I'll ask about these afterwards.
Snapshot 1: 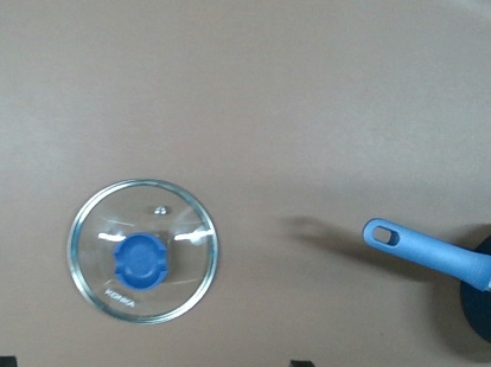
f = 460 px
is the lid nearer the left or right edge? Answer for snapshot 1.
left
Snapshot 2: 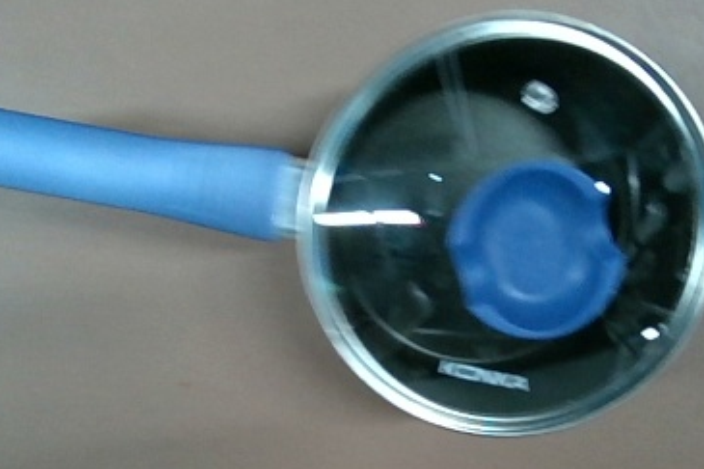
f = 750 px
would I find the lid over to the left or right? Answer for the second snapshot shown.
right
